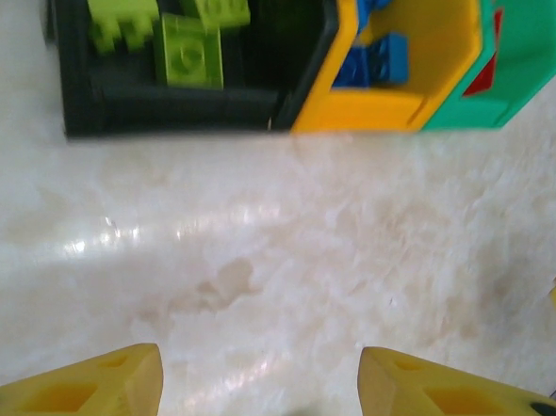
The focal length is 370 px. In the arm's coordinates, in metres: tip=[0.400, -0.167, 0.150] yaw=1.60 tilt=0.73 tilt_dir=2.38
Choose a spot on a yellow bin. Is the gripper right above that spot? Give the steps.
Yellow bin: pixel (440, 28)
Spot straight below the gripper: (131, 296)
Offset right in the image ≈ 0.178 m
Offset up in the image ≈ 0.174 m
Image right, in the arm's axes = (cos(yaw), sin(yaw)) = (cos(1.60), sin(1.60)) = (-0.029, 1.000)
Image up, in the arm's axes = (-sin(yaw), cos(yaw)) = (-1.000, -0.029)
Move = offset right * image right + offset up * image up = 0.178 * (-0.029, 1.000) + 0.174 * (-1.000, -0.029) = (-0.179, 0.173) m
Goal = tip + move = (0.400, -0.167) + (-0.179, 0.173) = (0.221, 0.006) m
Distance to move = sqrt((-0.179)^2 + 0.173^2) = 0.249 m
Lined up (within 0.02 m)? 0.249 >= 0.02, so no
